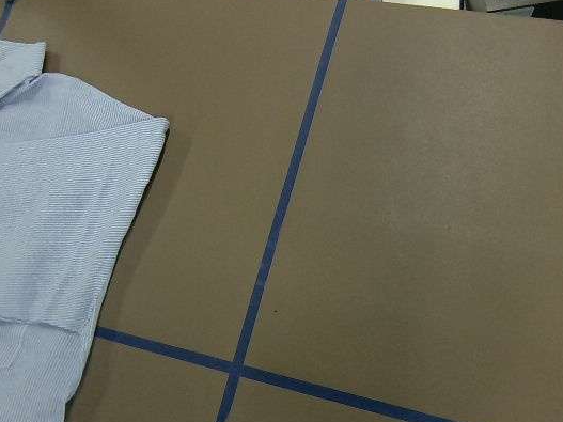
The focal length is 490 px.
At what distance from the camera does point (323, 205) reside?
18.42 inches

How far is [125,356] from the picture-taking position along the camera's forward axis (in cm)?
45.7

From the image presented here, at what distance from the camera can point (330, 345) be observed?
1.396 ft

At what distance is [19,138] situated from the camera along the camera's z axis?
55.8 cm

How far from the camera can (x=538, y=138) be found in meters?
0.450

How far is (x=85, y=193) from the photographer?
516mm

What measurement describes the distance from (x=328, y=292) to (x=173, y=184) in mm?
192

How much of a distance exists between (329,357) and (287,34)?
0.338 m

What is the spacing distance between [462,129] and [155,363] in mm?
359

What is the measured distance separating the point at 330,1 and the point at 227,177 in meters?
0.227

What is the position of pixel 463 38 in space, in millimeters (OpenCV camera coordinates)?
(184, -175, 497)

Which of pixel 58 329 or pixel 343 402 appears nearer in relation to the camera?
pixel 343 402

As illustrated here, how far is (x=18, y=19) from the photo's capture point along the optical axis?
614 millimetres

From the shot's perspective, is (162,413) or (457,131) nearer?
(162,413)

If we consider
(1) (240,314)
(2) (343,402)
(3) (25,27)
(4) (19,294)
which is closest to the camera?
(2) (343,402)

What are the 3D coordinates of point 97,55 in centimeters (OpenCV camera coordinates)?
(-20.8, -17.7, 57.6)

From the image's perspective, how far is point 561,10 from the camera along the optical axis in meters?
0.534

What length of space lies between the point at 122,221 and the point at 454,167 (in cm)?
32.4

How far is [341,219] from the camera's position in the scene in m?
0.460

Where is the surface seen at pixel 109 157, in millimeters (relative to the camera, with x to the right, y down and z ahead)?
(-178, -55, 523)

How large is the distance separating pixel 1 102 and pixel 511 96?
0.545 m

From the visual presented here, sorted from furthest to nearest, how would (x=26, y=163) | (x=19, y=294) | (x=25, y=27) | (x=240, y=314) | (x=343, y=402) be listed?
(x=25, y=27), (x=26, y=163), (x=19, y=294), (x=240, y=314), (x=343, y=402)

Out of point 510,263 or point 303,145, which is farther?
point 303,145
